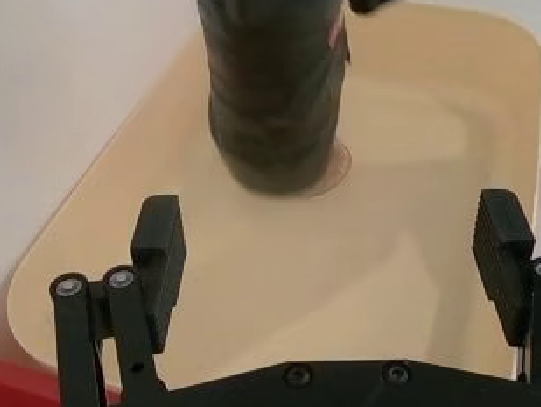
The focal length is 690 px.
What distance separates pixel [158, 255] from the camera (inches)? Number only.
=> 6.3
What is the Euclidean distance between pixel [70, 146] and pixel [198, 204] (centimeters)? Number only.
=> 12.6
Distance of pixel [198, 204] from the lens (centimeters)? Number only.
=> 47.8
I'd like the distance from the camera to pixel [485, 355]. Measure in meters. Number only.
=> 0.383
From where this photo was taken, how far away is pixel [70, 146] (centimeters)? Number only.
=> 36.9
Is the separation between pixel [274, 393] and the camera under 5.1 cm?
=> No.
